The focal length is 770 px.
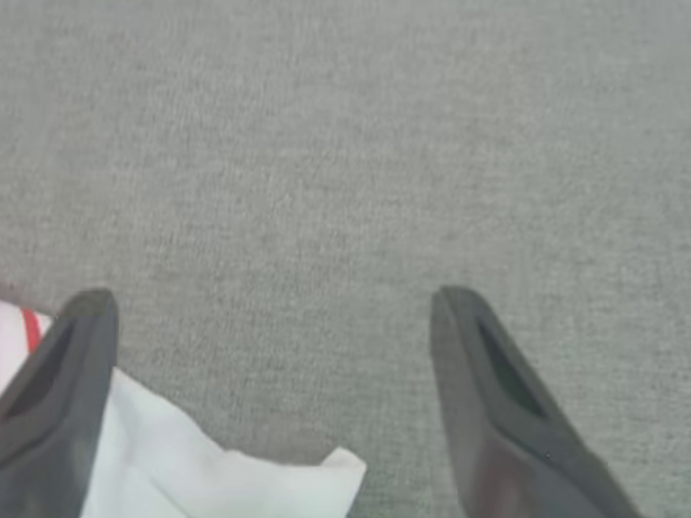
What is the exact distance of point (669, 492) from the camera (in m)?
0.210

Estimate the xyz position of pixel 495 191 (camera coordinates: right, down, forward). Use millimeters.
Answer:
(47, -21, 251)

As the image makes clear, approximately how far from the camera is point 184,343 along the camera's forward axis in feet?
0.722

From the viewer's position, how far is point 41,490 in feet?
0.259

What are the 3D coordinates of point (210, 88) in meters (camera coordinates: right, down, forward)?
(-0.047, -0.060, 0.267)

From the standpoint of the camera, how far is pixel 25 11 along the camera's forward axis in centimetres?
28.5

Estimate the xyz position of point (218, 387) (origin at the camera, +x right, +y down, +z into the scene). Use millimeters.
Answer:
(-35, 35, 215)

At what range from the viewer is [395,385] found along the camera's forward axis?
0.715 feet

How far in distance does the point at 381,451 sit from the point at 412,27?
15.8 centimetres

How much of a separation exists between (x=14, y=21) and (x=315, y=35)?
0.386ft

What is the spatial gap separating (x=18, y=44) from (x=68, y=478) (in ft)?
0.776

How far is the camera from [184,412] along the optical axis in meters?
0.211

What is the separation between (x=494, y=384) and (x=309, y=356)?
133 millimetres

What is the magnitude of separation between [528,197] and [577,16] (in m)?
0.091

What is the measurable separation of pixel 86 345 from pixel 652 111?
232 millimetres

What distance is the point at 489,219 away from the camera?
245mm

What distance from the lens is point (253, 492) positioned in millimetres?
185

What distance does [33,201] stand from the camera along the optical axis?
0.785 ft
